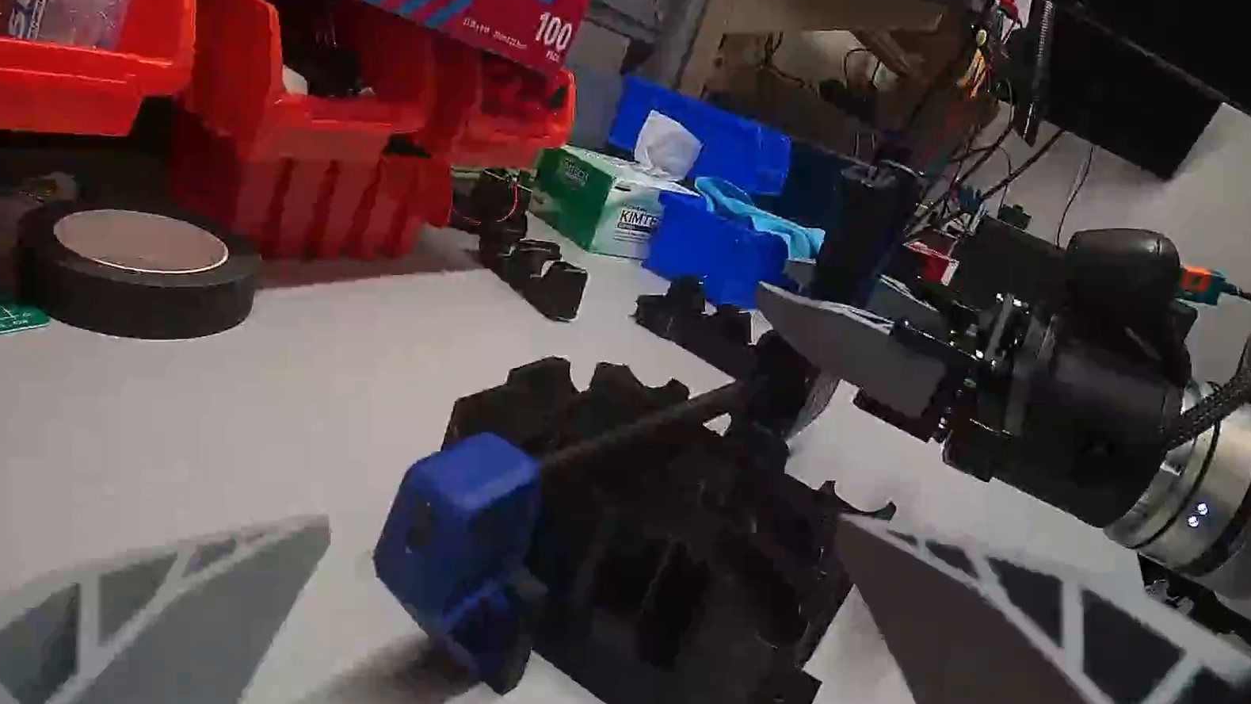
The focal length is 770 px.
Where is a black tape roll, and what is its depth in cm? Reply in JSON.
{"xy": [108, 270], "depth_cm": 31.1}
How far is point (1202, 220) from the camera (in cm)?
207.0
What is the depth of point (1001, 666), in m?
0.07
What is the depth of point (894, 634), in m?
0.10
